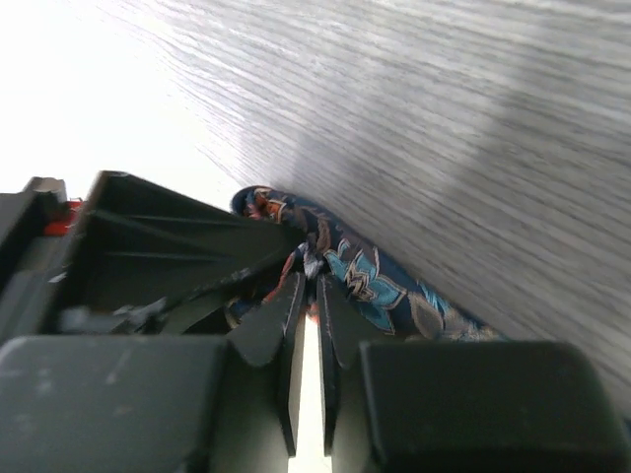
> What is the depth value of the point at column 97, row 229? A rough figure will do.
approx. 12 cm
> What is the direct line distance between the point at column 402, row 313 and the point at column 232, row 244? A rough figure will do.
approx. 7 cm
> How far is the point at column 524, row 62 from where the picture was taken? A rough figure will do.
approx. 9 cm
> Tell me the distance between the camera and the point at column 52, row 321. A rough figure will do.
approx. 9 cm
> Give me the direct distance from the point at column 524, row 62 to the point at column 52, row 321. A rough figure will do.
approx. 13 cm
> Need depth of the point at column 185, row 77 from the camera. A rough figure will do.
approx. 22 cm
